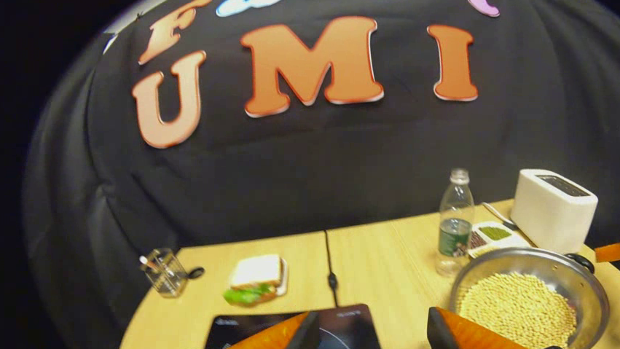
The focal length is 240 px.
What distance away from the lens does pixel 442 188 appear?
58.8 centimetres

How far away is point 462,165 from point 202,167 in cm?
74.4

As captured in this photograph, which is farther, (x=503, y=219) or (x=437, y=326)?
(x=503, y=219)

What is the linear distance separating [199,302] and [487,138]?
88.3 centimetres

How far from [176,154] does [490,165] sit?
93.9 centimetres

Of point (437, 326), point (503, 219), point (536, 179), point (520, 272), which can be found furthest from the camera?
point (503, 219)

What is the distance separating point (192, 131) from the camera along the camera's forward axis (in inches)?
23.12

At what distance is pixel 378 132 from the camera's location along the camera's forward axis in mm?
566

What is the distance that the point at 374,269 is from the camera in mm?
431

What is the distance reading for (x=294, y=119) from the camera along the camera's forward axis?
569mm

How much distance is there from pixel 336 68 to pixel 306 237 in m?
0.506

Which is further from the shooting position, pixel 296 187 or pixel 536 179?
pixel 296 187

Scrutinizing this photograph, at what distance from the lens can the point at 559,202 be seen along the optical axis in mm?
252

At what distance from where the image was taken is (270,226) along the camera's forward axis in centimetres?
70.0

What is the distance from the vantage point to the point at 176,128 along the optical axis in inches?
23.10

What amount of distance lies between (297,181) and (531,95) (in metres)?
0.795

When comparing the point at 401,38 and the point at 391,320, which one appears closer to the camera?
the point at 391,320

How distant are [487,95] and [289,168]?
0.606m

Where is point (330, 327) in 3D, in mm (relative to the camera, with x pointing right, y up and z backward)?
(17, -257, -277)

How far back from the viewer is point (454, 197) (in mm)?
309

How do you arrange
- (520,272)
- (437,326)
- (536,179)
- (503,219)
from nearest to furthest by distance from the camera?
(437,326) → (520,272) → (536,179) → (503,219)

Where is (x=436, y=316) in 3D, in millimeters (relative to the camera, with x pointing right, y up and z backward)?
(77, -102, -105)

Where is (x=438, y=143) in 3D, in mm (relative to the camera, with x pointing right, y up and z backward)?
(335, 105, -552)
